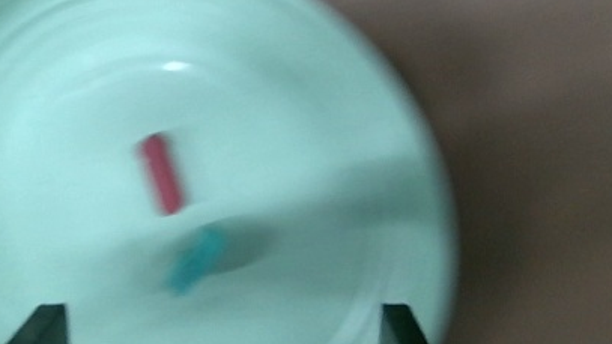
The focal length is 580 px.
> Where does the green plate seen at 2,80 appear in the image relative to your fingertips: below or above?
above
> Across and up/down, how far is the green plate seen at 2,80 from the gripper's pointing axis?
left 8.1 cm and up 6.6 cm
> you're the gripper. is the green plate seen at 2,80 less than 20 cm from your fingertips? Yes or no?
yes
